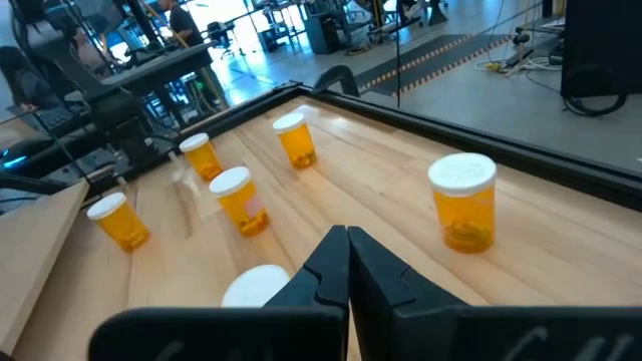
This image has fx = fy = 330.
Do I correct left or right to get aligned with the round white cap seen at (231,181)?
left
How far forward is the round white cap seen at (231,181), measured from the fingertips along where the gripper points (mm)?
218
